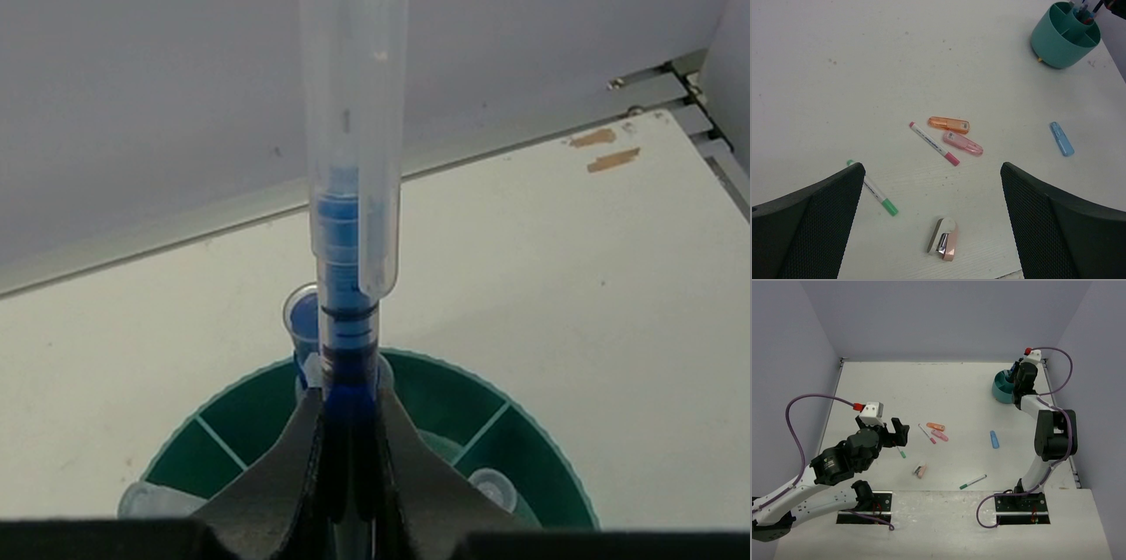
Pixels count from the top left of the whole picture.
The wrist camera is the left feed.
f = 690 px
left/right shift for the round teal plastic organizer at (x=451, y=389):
3.2 centimetres to the right
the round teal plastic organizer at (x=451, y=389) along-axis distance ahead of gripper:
4.5 centimetres
